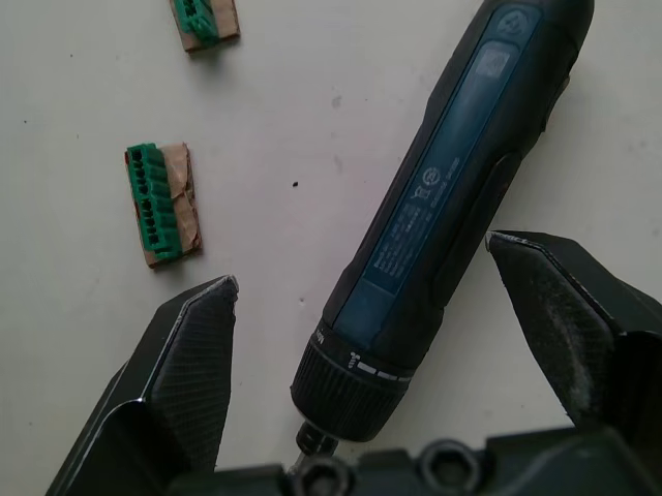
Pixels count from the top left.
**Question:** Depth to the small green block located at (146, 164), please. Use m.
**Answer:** 0.152 m

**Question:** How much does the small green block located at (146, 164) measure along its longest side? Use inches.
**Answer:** 1.8 in

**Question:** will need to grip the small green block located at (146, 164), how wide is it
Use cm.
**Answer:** 1.3 cm

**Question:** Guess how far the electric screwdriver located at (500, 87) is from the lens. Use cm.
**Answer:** 11.7 cm

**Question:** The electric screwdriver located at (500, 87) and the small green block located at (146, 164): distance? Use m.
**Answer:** 0.125 m

